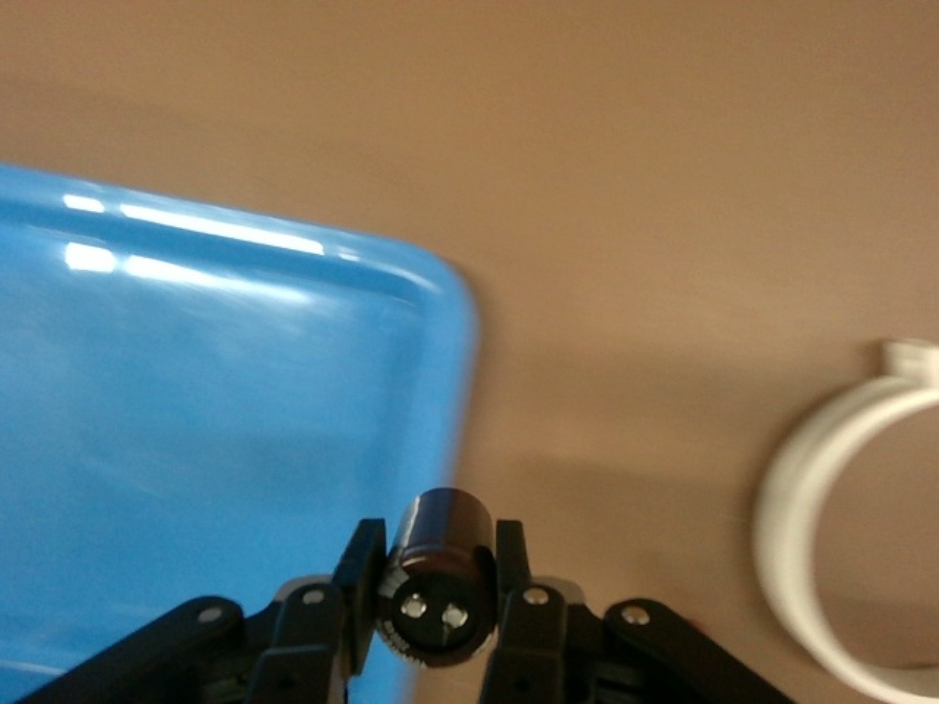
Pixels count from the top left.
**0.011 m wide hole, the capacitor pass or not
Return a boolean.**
false

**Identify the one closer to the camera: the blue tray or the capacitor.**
the capacitor

